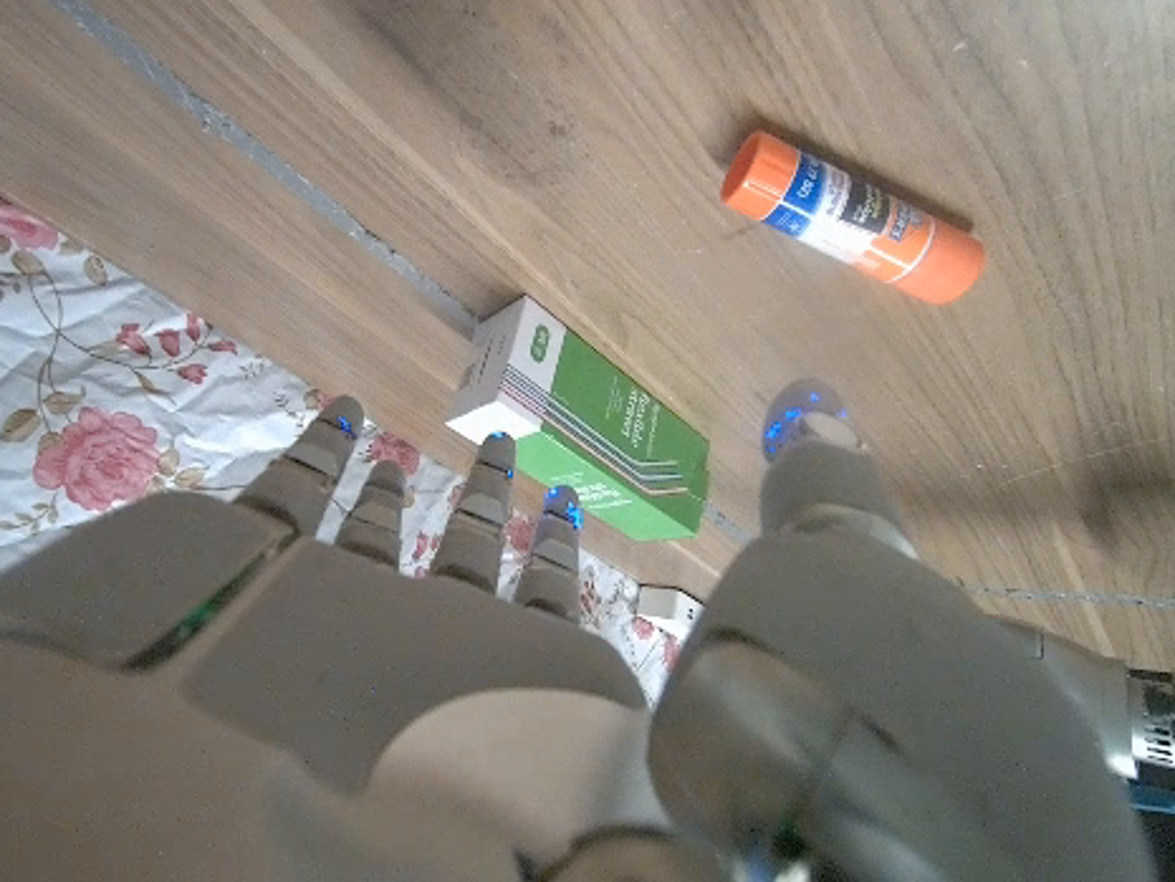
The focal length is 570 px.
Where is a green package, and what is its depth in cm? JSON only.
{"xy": [605, 420], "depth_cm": 37.6}
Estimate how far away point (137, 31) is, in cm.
26.9
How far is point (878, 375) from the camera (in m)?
0.323
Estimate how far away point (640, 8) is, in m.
0.198
